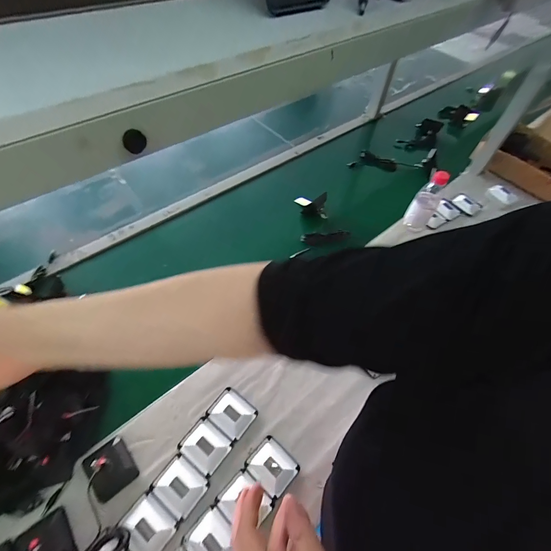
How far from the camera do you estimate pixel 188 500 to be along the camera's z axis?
0.517m

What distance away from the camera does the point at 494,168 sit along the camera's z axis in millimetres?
1129

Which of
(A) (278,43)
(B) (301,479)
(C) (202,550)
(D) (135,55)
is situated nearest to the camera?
(A) (278,43)

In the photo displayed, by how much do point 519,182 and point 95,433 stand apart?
149.2 centimetres

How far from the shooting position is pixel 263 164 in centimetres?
104.8

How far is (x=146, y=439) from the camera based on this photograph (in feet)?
1.870

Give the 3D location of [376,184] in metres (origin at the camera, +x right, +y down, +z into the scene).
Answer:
(0.368, -0.331, 1.149)

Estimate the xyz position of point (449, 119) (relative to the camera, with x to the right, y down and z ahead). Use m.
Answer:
(0.722, -0.648, 1.313)

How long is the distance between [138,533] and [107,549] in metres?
0.044

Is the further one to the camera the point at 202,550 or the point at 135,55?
the point at 202,550

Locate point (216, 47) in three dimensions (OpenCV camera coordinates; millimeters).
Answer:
(-70, -268, 370)

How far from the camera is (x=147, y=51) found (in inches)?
15.65

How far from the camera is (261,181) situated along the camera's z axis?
3.485ft

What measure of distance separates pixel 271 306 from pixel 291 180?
0.898m

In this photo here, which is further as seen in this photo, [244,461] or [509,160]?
[509,160]

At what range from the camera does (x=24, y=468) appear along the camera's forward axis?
19.78 inches

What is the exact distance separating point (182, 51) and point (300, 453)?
0.642 m

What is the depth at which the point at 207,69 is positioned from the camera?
247 millimetres

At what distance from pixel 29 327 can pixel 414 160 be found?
4.385ft

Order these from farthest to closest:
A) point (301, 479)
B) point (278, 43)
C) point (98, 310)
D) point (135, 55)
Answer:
point (301, 479) > point (135, 55) > point (278, 43) > point (98, 310)

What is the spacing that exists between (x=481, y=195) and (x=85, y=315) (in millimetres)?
1218

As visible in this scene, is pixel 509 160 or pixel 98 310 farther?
pixel 509 160

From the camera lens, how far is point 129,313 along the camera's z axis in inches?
10.78
